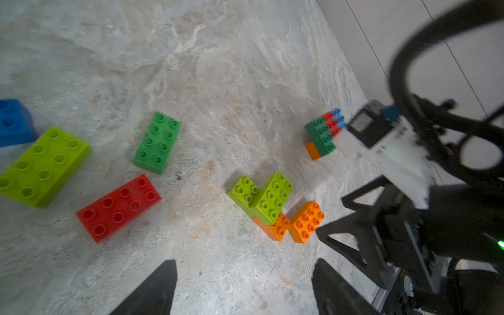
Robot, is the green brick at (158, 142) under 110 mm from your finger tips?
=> no
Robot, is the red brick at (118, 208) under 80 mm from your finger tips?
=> no
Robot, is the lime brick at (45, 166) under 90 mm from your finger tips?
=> no
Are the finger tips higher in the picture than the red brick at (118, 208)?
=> no
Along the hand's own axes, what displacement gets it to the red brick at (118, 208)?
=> left: 120 mm; down: 21 mm; forward: 70 mm
